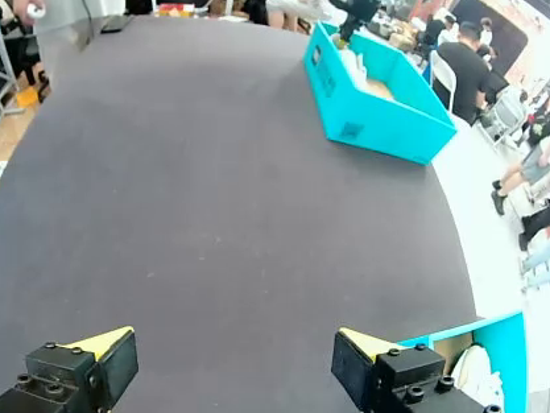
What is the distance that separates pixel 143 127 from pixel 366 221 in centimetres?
44.3

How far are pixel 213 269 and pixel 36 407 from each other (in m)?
0.331

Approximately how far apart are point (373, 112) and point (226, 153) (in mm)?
298

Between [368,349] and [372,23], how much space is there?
4952 mm

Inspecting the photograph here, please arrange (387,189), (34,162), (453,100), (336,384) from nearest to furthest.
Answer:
(336,384) < (34,162) < (387,189) < (453,100)

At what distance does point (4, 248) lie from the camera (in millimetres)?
272

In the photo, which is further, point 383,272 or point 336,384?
point 383,272

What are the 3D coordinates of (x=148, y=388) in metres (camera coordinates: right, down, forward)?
(-0.148, 0.220, 0.257)

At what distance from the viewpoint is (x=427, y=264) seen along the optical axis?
481 millimetres

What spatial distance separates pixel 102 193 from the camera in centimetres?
37.3

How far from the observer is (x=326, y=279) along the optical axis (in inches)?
15.92

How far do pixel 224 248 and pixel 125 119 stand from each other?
0.324m

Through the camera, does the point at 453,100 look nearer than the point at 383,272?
No

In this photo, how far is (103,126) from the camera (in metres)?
0.441

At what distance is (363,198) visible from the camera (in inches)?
20.17

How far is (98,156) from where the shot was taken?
1.326 ft

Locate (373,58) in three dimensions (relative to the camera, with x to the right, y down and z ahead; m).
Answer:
(0.325, -0.469, 0.755)

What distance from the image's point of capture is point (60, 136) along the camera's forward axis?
0.403m

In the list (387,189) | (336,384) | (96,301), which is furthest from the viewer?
(387,189)

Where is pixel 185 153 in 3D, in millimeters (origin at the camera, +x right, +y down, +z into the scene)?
(-151, -93, 453)

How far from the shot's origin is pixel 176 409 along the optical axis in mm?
253

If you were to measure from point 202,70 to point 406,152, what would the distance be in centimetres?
52.1

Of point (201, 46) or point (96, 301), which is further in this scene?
point (201, 46)
